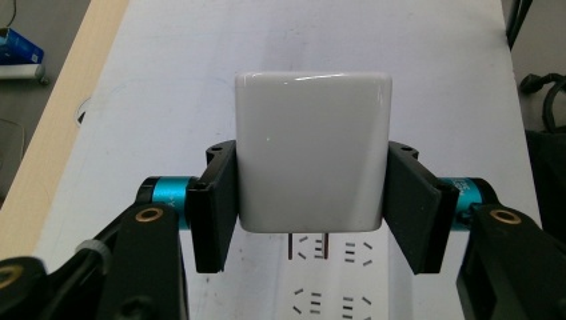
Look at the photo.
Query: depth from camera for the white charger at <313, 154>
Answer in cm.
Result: Approx. 9.4 cm
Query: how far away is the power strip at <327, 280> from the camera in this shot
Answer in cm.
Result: Approx. 23.7 cm
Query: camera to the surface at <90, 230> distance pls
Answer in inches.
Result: Approx. 12.5 in
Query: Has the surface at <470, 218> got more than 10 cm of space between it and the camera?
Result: No
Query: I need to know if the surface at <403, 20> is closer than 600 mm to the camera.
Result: Yes
